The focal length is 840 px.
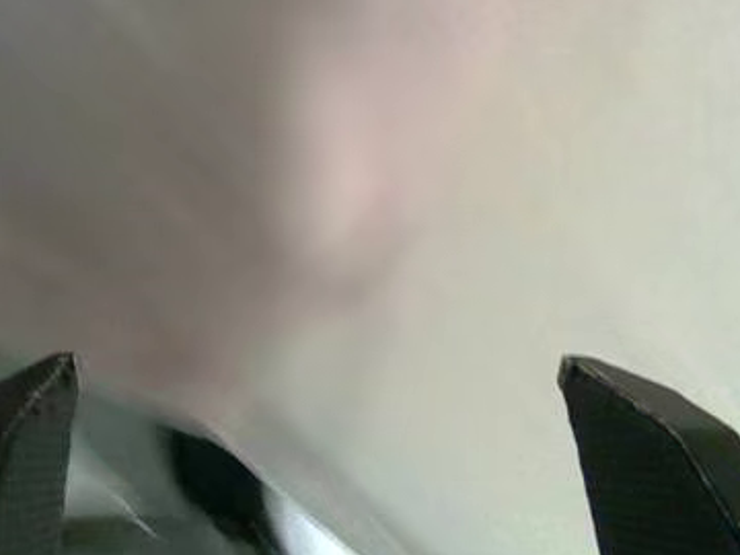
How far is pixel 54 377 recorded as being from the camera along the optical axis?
99 millimetres

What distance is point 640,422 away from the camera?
9.5cm

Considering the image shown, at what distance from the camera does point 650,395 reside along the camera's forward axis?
95 millimetres

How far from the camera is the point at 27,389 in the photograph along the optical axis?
0.303ft

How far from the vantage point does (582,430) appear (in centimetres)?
10.5

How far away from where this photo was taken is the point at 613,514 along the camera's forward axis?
0.102m

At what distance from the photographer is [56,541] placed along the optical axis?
9.9 centimetres
